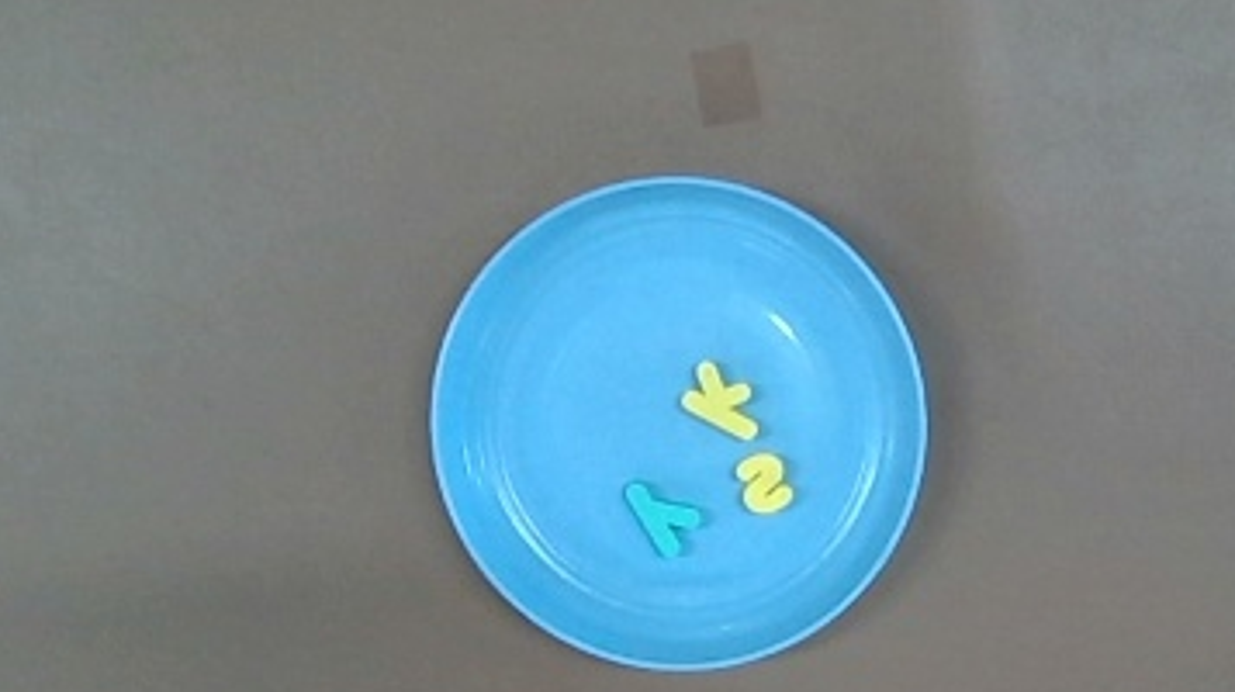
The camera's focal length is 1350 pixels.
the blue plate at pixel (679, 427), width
Probably around 20 cm.
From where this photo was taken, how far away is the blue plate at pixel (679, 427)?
It's about 55 cm away.
